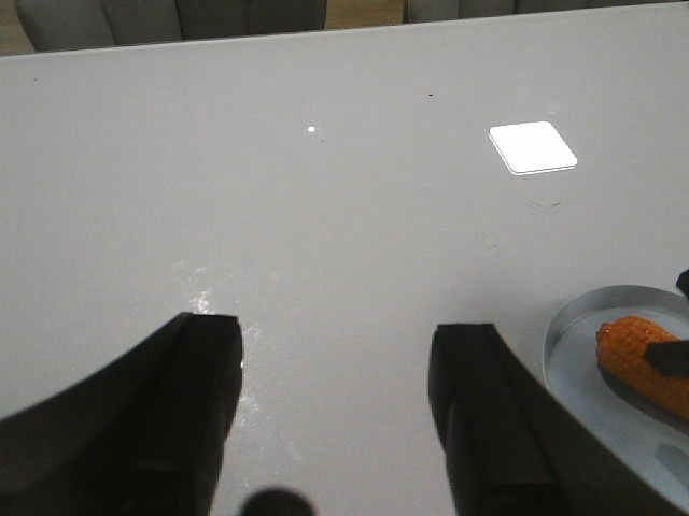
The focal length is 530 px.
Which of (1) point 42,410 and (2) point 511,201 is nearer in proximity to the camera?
(1) point 42,410

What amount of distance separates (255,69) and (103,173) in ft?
0.831

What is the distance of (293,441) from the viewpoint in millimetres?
375

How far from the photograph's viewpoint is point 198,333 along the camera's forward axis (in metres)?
0.106

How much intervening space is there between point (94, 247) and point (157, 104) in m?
0.231

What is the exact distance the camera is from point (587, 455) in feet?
0.245

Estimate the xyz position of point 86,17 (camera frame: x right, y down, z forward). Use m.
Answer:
(-0.421, -0.353, 0.867)

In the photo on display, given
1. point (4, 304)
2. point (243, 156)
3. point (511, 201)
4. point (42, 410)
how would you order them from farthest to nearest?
point (243, 156) → point (511, 201) → point (4, 304) → point (42, 410)

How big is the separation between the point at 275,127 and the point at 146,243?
0.212 m

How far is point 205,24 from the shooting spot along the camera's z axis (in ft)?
3.223

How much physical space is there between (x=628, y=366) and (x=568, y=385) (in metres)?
0.044

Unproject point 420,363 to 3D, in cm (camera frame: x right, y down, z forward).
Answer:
(5.9, 10.3, 41.8)

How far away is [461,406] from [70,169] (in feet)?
1.892

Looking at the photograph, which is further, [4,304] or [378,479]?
[4,304]

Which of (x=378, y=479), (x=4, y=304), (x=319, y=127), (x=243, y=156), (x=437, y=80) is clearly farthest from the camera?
(x=437, y=80)

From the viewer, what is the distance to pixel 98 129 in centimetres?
61.2

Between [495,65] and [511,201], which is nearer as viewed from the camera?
[511,201]

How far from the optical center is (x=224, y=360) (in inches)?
3.95

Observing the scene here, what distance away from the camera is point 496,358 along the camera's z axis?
99mm

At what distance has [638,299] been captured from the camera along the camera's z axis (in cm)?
45.4

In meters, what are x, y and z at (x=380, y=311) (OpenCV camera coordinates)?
(0.030, 0.066, 0.451)

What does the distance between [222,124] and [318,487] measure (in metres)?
0.422

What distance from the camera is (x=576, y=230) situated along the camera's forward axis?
520mm
